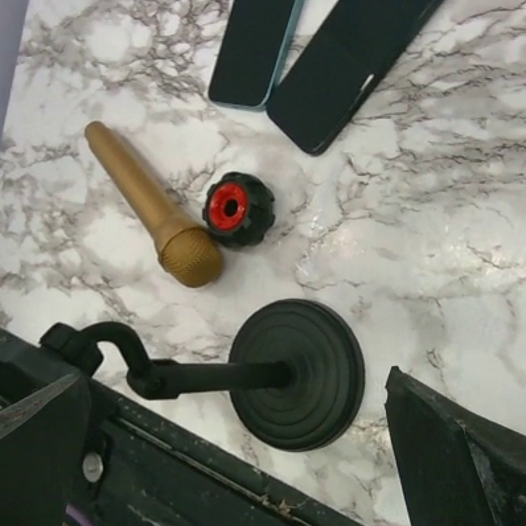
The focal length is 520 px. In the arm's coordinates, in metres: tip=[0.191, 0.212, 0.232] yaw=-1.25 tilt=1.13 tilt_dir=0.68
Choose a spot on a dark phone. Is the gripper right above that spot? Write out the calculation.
Dark phone: at (364, 35)
Going straight down, the gripper lands at: (456, 386)
Error right in the picture ≈ -0.044 m
Error up in the picture ≈ 0.249 m
Picture right, in the arm's axes = (cos(yaw), sin(yaw)) = (cos(-1.25), sin(-1.25)) = (0.315, -0.949)
Picture up, in the arm's axes = (-sin(yaw), cos(yaw)) = (0.949, 0.315)
Move = error right × picture right + error up × picture up = -0.044 × (0.315, -0.949) + 0.249 × (0.949, 0.315) = (0.222, 0.120) m
Goal = tip + move = (0.191, 0.212) + (0.222, 0.120) = (0.413, 0.332) m
Length of the move = √(0.222² + 0.120²) = 0.252 m
Lined up (within 0.02 m)? 0.252 ≥ 0.02, so no
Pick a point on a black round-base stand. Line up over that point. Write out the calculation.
Black round-base stand: at (301, 335)
Going straight down, the gripper lands at: (456, 386)
Error right in the picture ≈ -0.102 m
Error up in the picture ≈ 0.038 m
Picture right, in the arm's axes = (cos(yaw), sin(yaw)) = (cos(-1.25), sin(-1.25)) = (0.315, -0.949)
Picture up, in the arm's axes = (-sin(yaw), cos(yaw)) = (0.949, 0.315)
Move = error right × picture right + error up × picture up = -0.102 × (0.315, -0.949) + 0.038 × (0.949, 0.315) = (0.004, 0.109) m
Goal = tip + move = (0.191, 0.212) + (0.004, 0.109) = (0.195, 0.321) m
Length of the move = √(0.004² + 0.109²) = 0.109 m
Lined up already (within 0.02 m)? 0.109 ≥ 0.02, so no
